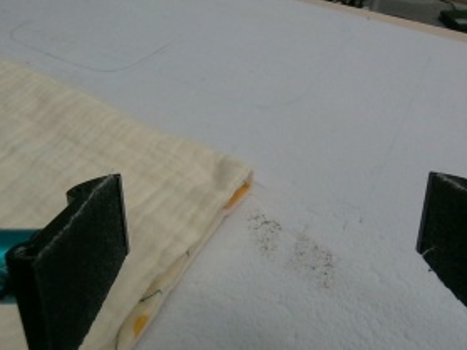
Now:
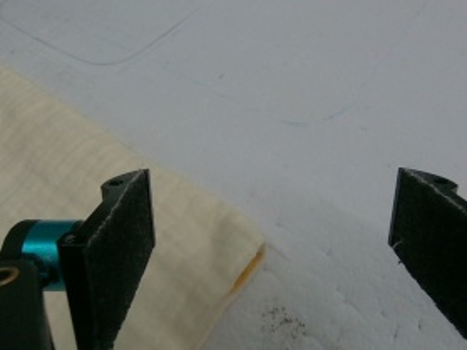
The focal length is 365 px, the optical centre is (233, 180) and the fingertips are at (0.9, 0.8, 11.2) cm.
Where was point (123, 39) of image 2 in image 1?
[122, 54]
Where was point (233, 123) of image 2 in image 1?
[216, 107]
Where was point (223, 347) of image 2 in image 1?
[221, 240]
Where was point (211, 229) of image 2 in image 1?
[212, 169]
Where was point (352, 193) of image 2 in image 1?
[307, 148]
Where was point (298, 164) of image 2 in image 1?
[267, 131]
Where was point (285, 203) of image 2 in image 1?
[259, 154]
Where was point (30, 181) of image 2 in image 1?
[63, 143]
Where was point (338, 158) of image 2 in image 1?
[296, 128]
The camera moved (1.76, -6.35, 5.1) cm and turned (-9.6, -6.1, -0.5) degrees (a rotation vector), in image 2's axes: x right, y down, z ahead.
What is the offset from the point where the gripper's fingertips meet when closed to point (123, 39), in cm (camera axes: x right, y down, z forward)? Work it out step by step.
Same point in image 1: (122, 54)
Lens distortion: small
Without the rotation = (122, 54) rotated by (9.6, 6.1, 0.5) degrees = (158, -16)
Shift in y = -16 - 39 = -55 px
Pixels from centre = -16 - 180 = -196 px
Depth = (focal length × move down - pixels from centre × move ahead) / shift = (365 × (-6.35) - (-196) × 5.1) / (-55) = (-2317.75 - (-999.6)) / (-55) = -1318.15 / (-55) = 24.0 cm
Right of the camera = (x - centre x) × depth / focal length = (123 - 233) × 24.0 / 365 = -7.2 cm
Down from the camera = (y - centre y) × depth / focal length = (39 - 180) × 24.0 / 365 = -9.3 cm
Offset = (right, down, depth) - fingertips = (-7.2, -9.3, 24.0) - (0.9, 0.8, 11.2) = (-8.1, -10.1, 12.8) cm
Would the fingertips close on that exact spot? no
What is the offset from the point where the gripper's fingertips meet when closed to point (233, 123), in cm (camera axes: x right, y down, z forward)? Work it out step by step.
Same point in image 1: (216, 107)
Lens distortion: small
Without the rotation = (216, 107) rotated by (9.6, 6.1, 0.5) degrees = (256, 40)
Shift in y = 40 - 123 = -83 px
Pixels from centre = 40 - 180 = -140 px
Depth = (focal length × move down - pixels from centre × move ahead) / shift = (365 × (-6.35) - (-140) × 5.1) / (-83) = (-2317.75 - (-714)) / (-83) = -1603.75 / (-83) = 19.3 cm
Right of the camera = (x - centre x) × depth / focal length = (233 - 233) × 19.3 / 365 = 0.0 cm
Down from the camera = (y - centre y) × depth / focal length = (123 - 180) × 19.3 / 365 = -3.0 cm
Offset = (right, down, depth) - fingertips = (0.0, -3.0, 19.3) - (0.9, 0.8, 11.2) = (-0.9, -3.8, 8.1) cm
Would the fingertips close on that exact spot? no
